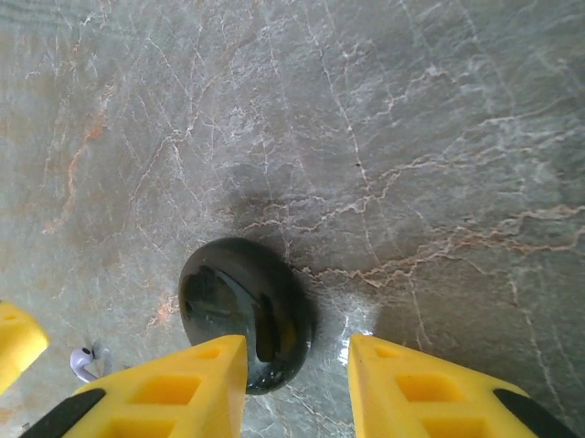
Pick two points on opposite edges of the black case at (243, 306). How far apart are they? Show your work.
Actual size: about 4.7 cm
Endpoints: (188, 259), (305, 360)
Apparent size = sqrt((305 - 188)^2 + (360 - 259)^2) = 155 px
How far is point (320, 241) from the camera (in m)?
0.100
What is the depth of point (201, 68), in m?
0.118
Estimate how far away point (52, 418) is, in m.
0.055
